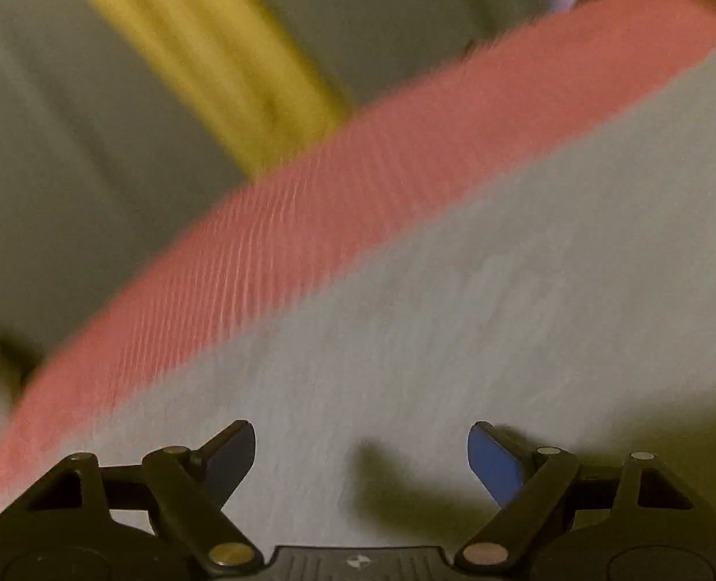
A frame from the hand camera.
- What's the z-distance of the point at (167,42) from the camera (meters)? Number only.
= 0.846
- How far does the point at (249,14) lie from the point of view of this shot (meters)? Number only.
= 0.840
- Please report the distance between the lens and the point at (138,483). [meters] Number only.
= 0.076
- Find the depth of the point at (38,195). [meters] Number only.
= 1.073
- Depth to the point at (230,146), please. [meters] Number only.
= 1.051
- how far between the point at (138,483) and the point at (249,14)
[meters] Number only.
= 1.054
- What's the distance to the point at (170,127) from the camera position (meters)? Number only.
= 1.031
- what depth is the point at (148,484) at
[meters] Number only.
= 0.074
